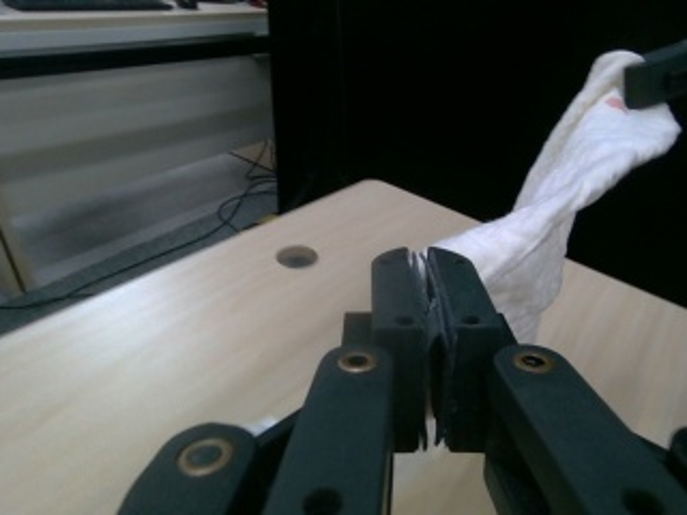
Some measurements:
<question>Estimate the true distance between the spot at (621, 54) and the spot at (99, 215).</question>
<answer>It's about 194.5 cm.</answer>
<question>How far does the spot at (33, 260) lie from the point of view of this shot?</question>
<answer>It's 158.8 cm away.</answer>
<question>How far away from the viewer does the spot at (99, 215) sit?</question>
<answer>Approximately 185.7 cm.</answer>
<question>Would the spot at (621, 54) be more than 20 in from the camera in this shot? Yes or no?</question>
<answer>no</answer>
